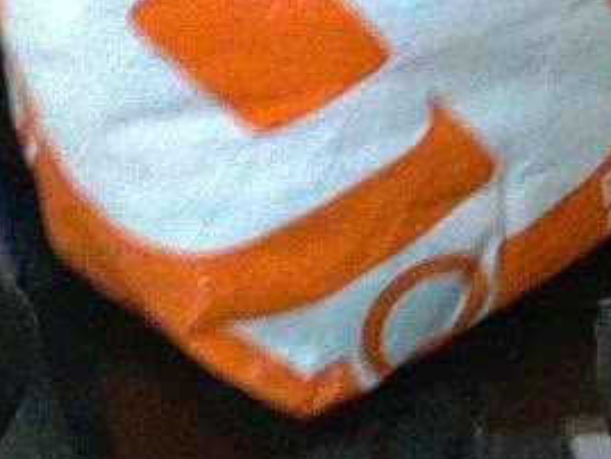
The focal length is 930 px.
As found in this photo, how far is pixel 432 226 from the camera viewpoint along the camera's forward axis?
0.352m

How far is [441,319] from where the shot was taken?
1.238 feet

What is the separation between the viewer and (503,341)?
1.296ft

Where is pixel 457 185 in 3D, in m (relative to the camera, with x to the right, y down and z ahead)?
(0.056, -0.016, 0.352)

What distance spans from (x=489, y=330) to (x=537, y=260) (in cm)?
3.7

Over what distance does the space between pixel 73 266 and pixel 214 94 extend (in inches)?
6.49

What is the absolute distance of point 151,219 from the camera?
349 mm

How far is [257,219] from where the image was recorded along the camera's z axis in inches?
13.15

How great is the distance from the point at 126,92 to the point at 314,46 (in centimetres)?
6.7

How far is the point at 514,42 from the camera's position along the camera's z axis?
1.144 ft

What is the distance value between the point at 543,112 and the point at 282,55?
0.118 metres

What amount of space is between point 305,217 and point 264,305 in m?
0.039

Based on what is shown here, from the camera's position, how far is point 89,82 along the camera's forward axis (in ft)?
1.057

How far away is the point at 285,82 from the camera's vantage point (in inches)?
12.43

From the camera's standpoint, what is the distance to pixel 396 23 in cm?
32.0

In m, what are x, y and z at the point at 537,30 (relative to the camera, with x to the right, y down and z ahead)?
(0.085, -0.073, 0.352)

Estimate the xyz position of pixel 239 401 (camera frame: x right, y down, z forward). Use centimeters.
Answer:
(-2.8, 7.2, 38.4)

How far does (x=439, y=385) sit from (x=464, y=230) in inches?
2.57
